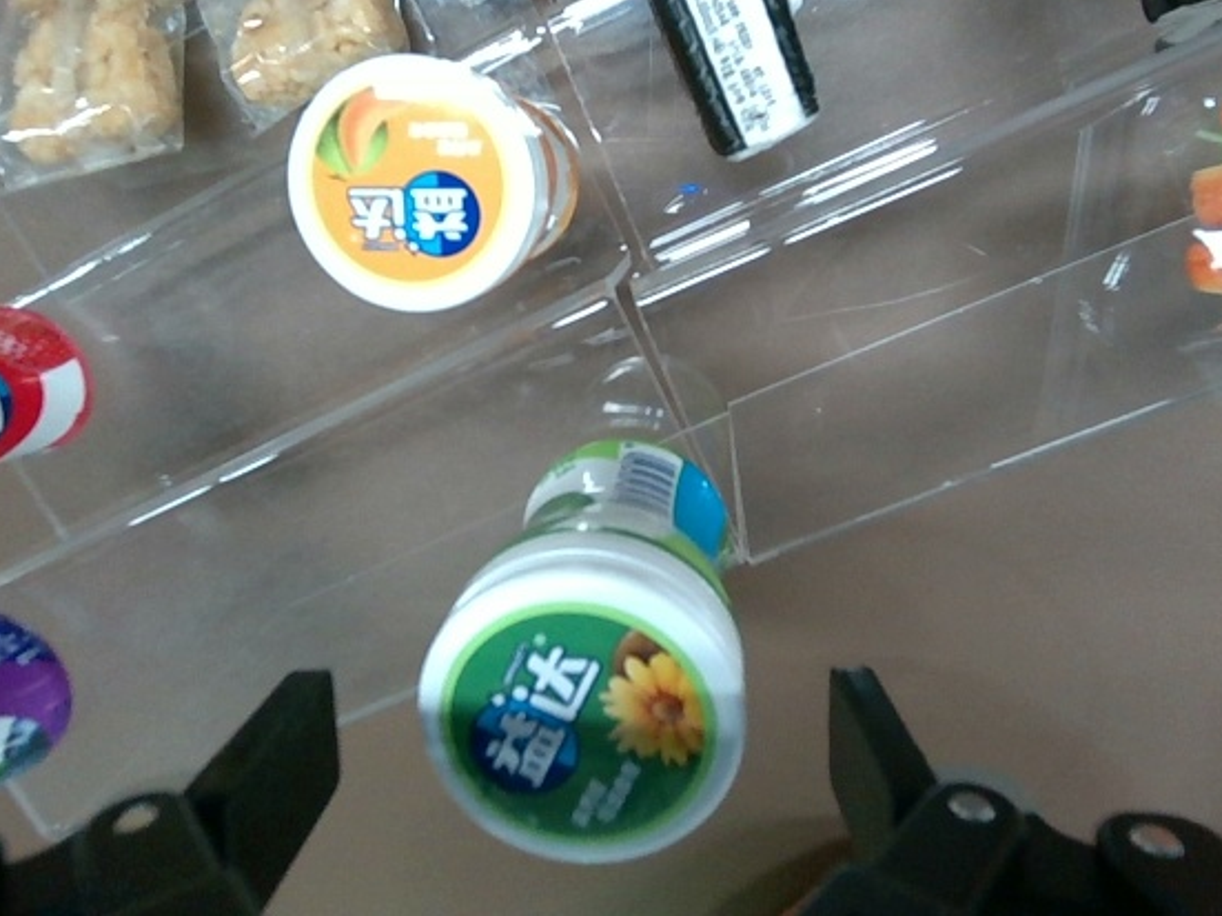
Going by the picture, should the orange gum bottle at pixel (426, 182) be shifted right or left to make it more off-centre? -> left
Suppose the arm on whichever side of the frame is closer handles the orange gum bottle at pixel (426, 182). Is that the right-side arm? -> no
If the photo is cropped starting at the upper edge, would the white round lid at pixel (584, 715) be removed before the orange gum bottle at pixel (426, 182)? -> no
